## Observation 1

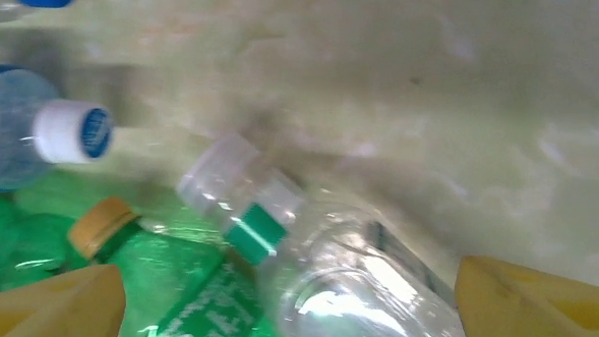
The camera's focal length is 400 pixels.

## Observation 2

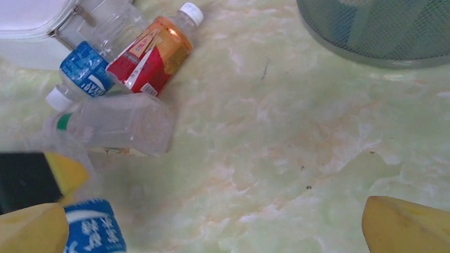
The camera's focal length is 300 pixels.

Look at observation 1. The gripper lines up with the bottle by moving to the left.
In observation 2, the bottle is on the left.
